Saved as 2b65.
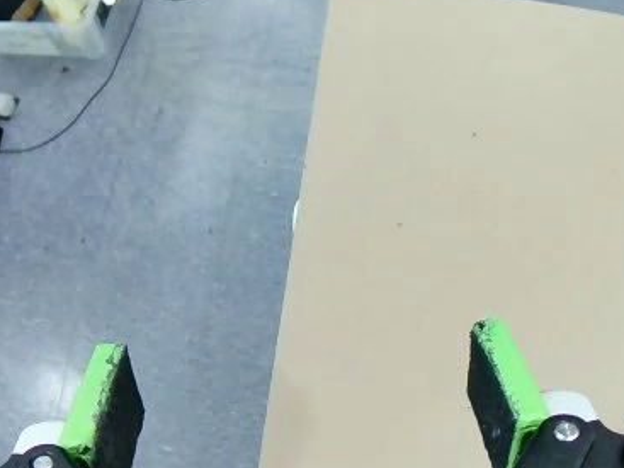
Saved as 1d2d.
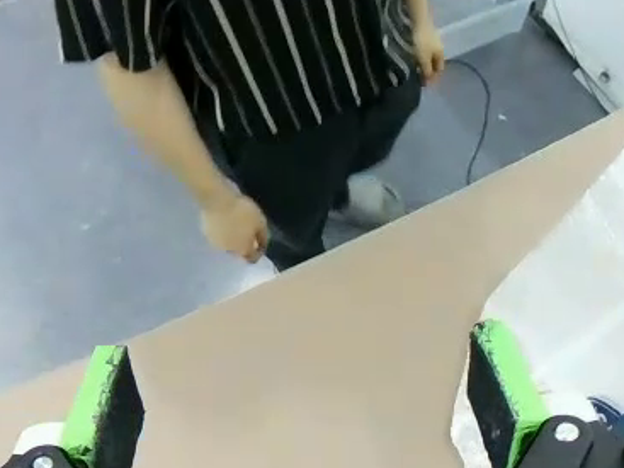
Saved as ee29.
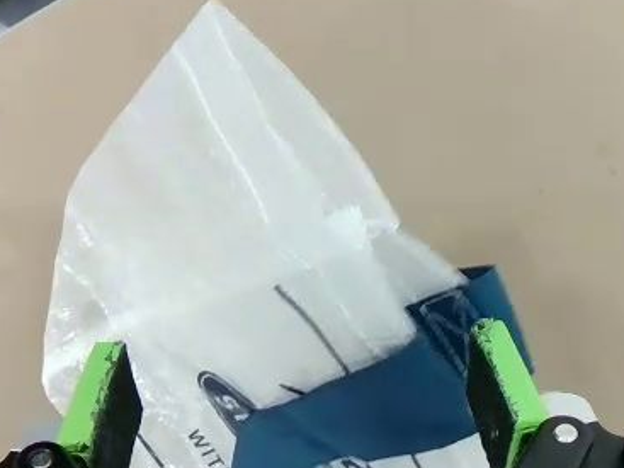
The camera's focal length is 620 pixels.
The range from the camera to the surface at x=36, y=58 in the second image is 2.04 meters.
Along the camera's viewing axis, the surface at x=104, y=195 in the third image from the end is 1.53 meters out.
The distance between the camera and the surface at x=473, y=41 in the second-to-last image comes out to 1.90 meters.
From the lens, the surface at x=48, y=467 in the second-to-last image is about 0.09 meters away.
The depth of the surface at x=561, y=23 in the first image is 0.50 meters.
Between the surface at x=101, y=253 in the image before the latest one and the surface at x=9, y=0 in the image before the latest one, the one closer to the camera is the surface at x=101, y=253 in the image before the latest one.
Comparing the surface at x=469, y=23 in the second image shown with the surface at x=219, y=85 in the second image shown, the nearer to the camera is the surface at x=219, y=85 in the second image shown.
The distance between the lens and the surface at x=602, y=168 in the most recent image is 0.47 meters.
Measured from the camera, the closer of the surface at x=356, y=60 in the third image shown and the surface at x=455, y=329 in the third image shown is the surface at x=455, y=329 in the third image shown.
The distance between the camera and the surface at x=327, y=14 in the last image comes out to 0.42 meters.
